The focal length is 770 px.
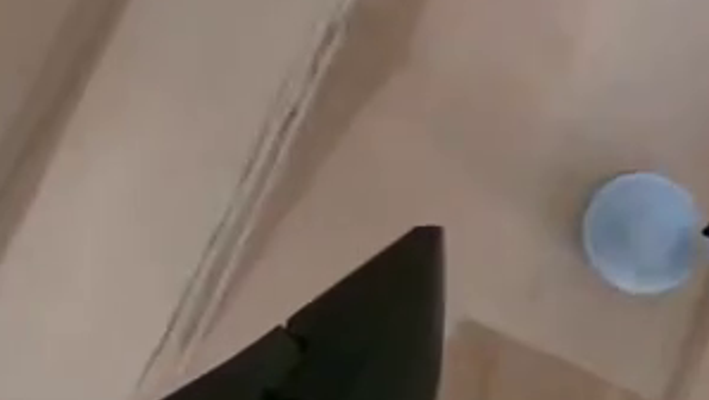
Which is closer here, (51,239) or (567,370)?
(567,370)

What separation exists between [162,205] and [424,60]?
58 mm

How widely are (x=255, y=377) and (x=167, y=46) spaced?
4.22 inches

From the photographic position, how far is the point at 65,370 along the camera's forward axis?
0.543 ft

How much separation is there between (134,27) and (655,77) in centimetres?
10.4

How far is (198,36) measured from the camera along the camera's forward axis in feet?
0.527

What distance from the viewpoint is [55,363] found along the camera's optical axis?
0.545 ft

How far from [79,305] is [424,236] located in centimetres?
8.8

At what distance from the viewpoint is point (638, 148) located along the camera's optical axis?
0.137m

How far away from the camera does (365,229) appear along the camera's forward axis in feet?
0.495

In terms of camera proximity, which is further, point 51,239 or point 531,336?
point 51,239

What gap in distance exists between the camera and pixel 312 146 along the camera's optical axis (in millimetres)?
154

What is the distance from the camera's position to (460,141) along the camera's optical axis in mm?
146

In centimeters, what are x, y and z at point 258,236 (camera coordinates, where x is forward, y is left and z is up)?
(15.6, 1.7, -0.7)

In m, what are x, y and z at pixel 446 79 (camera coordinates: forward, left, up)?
(0.147, -0.018, 0.023)

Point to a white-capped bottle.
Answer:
(643, 229)

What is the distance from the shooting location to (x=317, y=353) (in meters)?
0.072

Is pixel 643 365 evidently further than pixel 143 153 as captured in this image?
No
